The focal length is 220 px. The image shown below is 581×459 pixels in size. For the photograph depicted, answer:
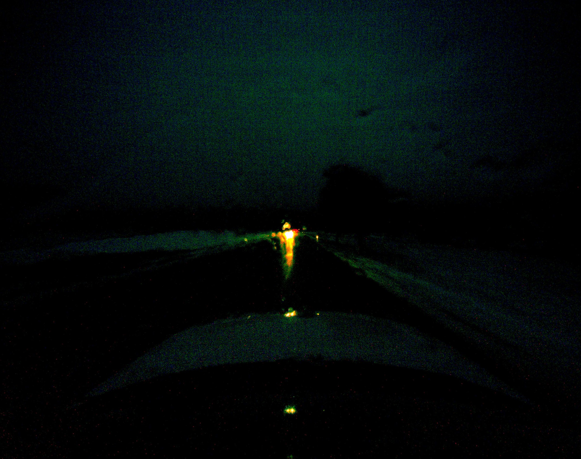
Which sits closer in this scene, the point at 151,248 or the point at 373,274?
the point at 373,274

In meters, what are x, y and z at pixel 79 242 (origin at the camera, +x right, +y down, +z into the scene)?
(-20.19, 1.32, 20.39)

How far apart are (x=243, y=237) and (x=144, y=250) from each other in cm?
1254

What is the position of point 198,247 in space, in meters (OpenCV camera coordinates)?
(-9.89, 1.93, 22.41)

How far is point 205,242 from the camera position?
2723 cm

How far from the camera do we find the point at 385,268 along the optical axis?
9155mm

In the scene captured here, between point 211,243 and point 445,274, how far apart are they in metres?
23.8

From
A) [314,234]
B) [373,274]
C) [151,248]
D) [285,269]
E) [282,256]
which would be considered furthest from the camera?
[314,234]

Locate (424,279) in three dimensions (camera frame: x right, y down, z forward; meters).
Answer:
(4.56, 1.76, 7.63)

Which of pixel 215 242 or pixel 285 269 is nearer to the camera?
pixel 285 269

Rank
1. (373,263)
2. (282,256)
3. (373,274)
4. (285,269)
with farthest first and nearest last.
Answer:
(282,256) > (373,263) > (285,269) > (373,274)

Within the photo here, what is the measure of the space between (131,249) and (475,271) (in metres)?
21.9

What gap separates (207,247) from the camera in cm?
2248

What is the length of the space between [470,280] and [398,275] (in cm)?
318

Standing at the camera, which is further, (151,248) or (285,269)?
(151,248)

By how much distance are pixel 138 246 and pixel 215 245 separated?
8702mm

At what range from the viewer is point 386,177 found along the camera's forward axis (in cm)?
1668

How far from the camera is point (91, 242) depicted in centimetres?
2210

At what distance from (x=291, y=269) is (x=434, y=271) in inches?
295

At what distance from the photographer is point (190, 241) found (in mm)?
25923

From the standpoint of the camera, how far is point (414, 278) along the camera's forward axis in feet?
25.1

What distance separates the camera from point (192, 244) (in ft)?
78.4

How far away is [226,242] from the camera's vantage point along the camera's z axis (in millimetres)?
30532
